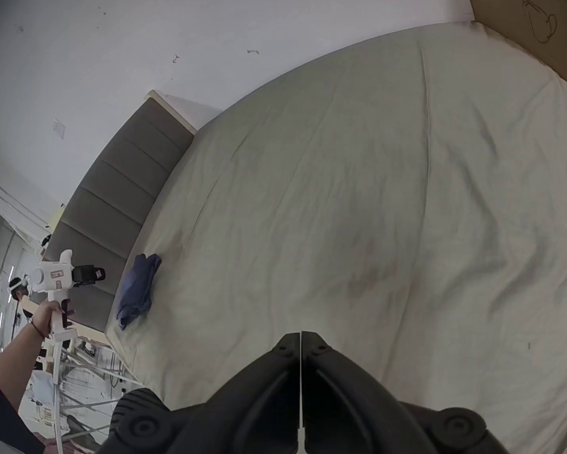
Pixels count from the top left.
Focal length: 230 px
**Question:** the depth at point [280, 368]? Round it.
**Answer:** Approx. 3 inches

**Question:** the depth at point [426, 78]? Round it.
**Answer:** Approx. 13 inches

**Question:** the depth at point [162, 173]? Round it.
**Answer:** Approx. 40 inches

**Question:** the depth at point [476, 251]? Round it.
**Answer:** Approx. 7 inches

